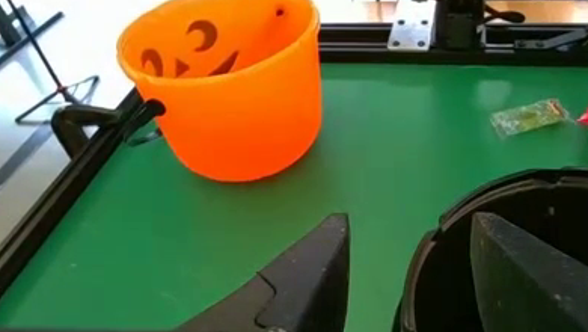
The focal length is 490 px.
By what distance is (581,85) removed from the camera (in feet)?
1.61

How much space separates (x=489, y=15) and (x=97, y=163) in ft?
1.60

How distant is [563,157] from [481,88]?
0.419 feet

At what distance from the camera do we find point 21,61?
2.57 meters

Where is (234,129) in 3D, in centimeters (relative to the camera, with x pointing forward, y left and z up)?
(40.3, 4.7, 3.0)

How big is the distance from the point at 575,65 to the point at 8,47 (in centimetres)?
284.1

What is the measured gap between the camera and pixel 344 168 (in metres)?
0.46

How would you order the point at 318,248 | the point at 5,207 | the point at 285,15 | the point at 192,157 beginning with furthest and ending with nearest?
the point at 5,207, the point at 285,15, the point at 192,157, the point at 318,248

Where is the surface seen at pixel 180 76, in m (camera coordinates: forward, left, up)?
(0.509, 0.113, 0.091)

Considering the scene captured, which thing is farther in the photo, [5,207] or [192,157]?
[5,207]

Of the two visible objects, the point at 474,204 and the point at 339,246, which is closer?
the point at 339,246

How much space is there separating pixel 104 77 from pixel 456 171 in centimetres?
218.9

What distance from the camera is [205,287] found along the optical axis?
0.39 meters

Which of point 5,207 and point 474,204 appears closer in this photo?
point 474,204

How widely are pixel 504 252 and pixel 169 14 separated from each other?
0.46 metres

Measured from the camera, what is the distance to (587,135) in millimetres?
436

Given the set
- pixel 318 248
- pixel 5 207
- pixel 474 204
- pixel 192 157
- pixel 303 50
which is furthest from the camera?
pixel 5 207

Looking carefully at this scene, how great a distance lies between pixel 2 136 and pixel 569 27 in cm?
217.1

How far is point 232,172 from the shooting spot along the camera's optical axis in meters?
0.45

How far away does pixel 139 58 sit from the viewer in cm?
45.3

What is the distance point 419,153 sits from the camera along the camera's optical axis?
45.7 cm

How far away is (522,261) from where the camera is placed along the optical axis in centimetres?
7.5

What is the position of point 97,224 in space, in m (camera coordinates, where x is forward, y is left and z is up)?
(0.461, 0.174, -0.052)
